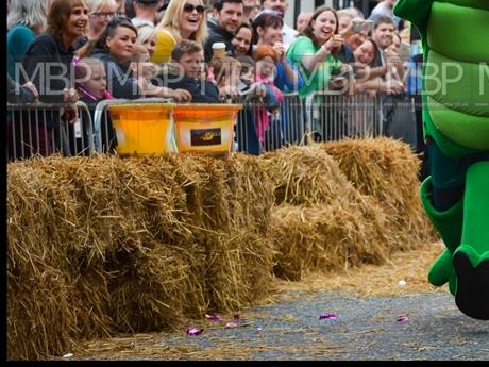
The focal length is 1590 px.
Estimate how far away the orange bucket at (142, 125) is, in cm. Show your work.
Endpoints: (113, 128), (174, 128)
Physical size ~ 30.0 cm
Size in the image = 174 - 113 = 61 px
Depth = focal length * physical size / size in the image = 1590 * 30.0 / 61 = 782.0 cm
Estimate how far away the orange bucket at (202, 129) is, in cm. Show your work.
Endpoints: (172, 110), (239, 109)
Physical size ~ 34.6 cm
Size in the image = sqrt((239 - 172)**2 + (110 - 109)**2) = 67 px
Depth = focal length * physical size / size in the image = 1590 * 34.6 / 67 = 821.1 cm
